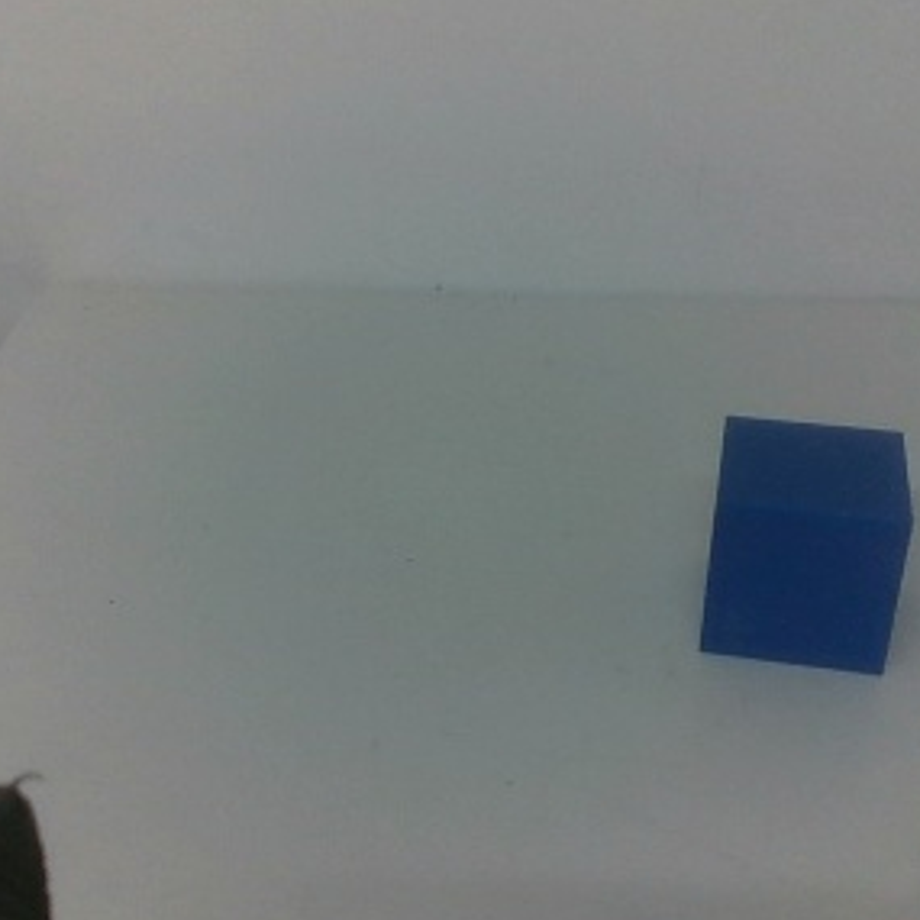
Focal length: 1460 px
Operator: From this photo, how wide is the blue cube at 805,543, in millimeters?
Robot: That'd be about 50 mm.
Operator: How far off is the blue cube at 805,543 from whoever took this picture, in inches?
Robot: The camera is 15.1 in from the blue cube at 805,543.
